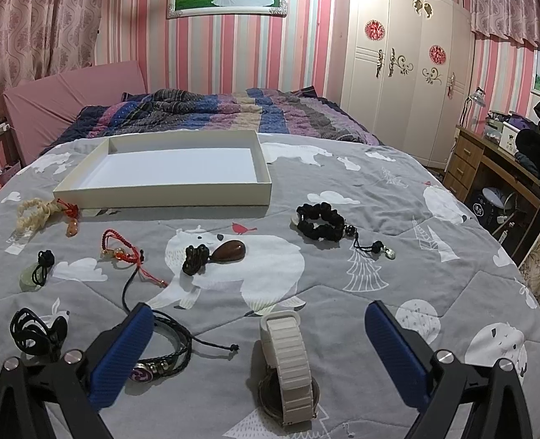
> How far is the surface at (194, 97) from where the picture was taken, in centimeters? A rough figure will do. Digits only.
174
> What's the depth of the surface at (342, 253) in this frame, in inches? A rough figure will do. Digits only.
11
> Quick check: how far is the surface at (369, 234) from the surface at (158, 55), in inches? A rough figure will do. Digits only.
127
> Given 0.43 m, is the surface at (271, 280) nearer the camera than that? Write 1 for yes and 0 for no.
1
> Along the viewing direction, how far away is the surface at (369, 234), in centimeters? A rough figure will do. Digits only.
32
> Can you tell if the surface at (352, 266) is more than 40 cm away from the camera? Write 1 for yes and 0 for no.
0
